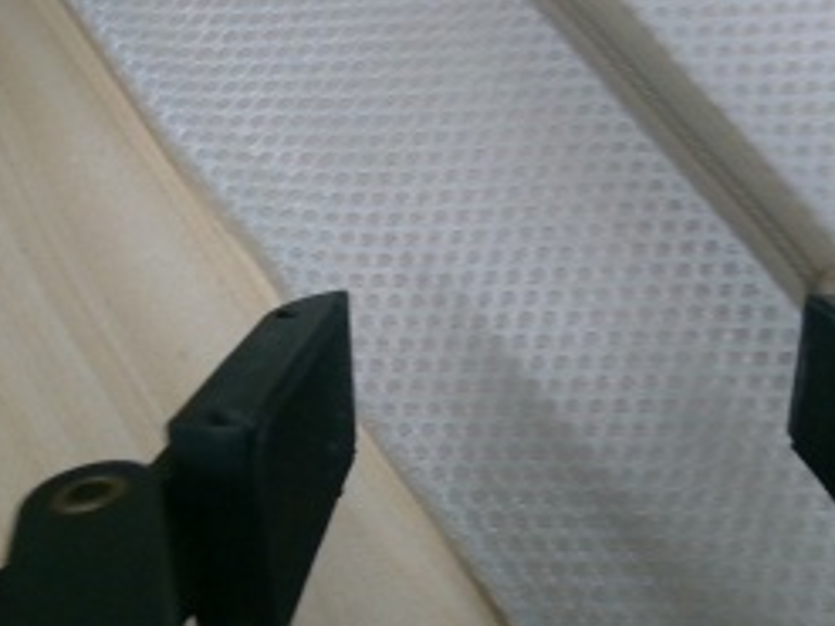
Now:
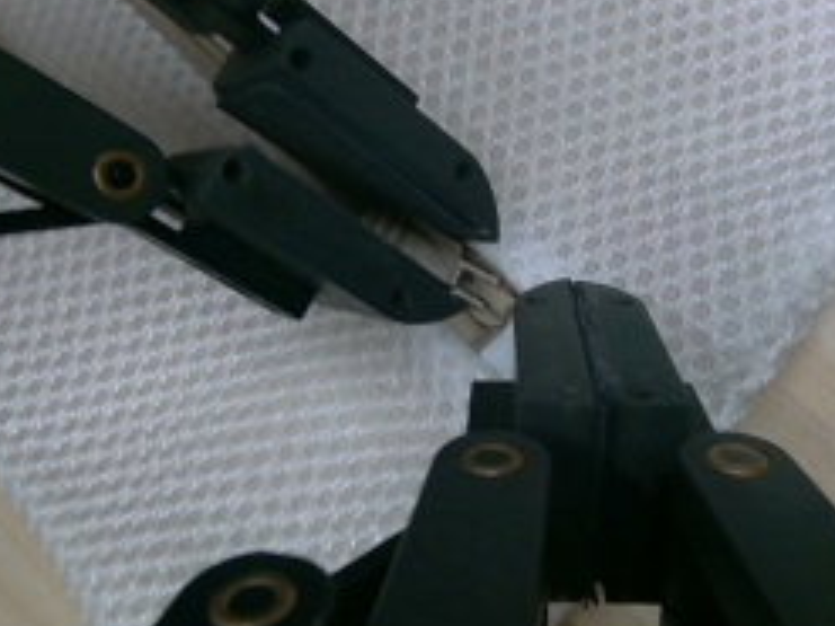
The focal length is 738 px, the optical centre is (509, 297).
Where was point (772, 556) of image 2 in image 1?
on the gripper
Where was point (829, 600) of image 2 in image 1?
on the gripper
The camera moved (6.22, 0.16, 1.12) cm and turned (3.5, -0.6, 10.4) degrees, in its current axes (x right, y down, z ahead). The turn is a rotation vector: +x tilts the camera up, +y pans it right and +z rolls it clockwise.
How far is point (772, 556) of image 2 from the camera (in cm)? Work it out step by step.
Match in image 1: it moves with the camera, so can't triangulate
Depth: about 5.3 cm
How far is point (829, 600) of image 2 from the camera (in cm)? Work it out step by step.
Match in image 1: it moves with the camera, so can't triangulate
Depth: about 5.0 cm
